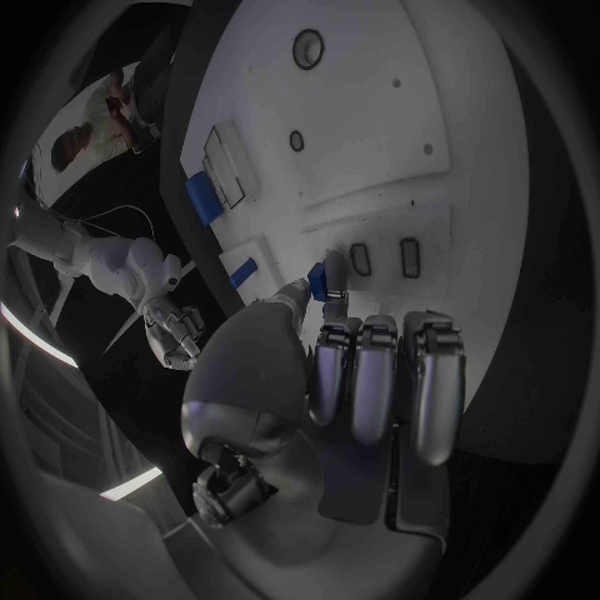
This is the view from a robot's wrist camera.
Input: How far is the point at (448, 223) from where the picture was taken?
Output: The point at (448, 223) sits about 70 mm away.
Input: Could you figure out which of the point at (405, 269) and the point at (278, 244) is farther away?
Output: My answer is the point at (278, 244).
Input: What depth does the camera see the point at (293, 249) at?
Output: It's 183 mm away.
